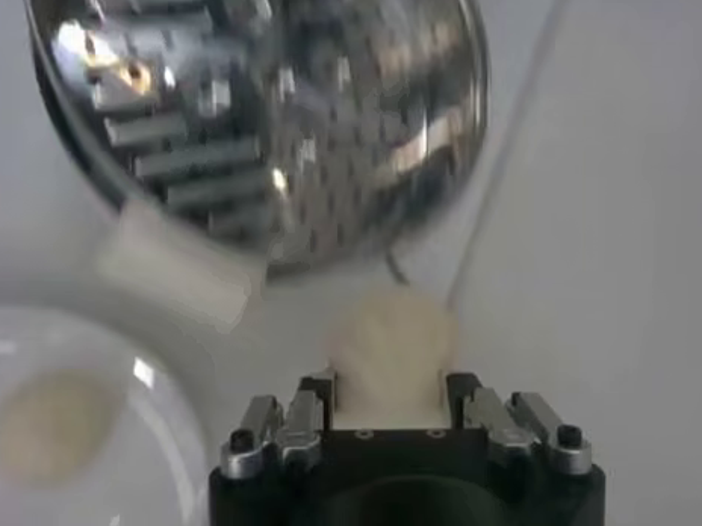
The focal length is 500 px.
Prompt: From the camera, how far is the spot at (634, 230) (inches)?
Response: 22.9 in

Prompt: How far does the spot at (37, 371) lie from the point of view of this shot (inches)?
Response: 15.8 in

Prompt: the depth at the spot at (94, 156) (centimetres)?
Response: 30.8 cm

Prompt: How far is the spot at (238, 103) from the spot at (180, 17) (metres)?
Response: 0.064 m

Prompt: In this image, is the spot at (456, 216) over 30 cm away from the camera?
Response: yes

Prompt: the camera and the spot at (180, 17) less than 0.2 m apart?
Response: no

